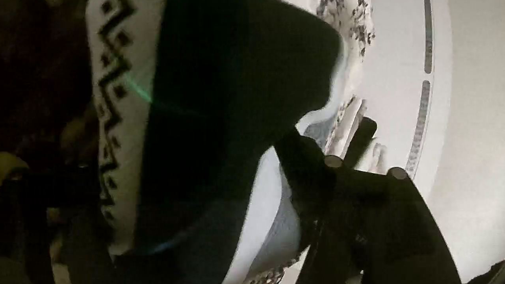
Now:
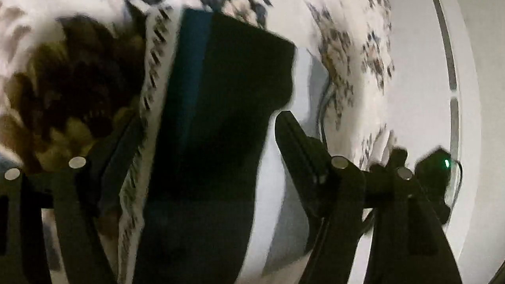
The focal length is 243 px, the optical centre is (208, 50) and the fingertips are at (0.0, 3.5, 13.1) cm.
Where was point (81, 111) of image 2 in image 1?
[7, 138]
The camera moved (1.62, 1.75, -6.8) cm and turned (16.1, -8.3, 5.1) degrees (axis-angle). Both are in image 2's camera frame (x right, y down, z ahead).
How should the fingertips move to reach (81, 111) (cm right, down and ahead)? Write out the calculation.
Match in image 1: (7, 138)
Lens distortion: too large to triangulate
Depth ≈ 12.9 cm
Right of the camera ≈ -7.7 cm
Down from the camera ≈ 3.7 cm
From the fingertips = (right, down, depth) − fingertips = (-7.7, 3.7, 12.9) − (0.0, 3.5, 13.1) = (-7.7, 0.2, -0.2) cm
Would closing now pinch that exact spot? no
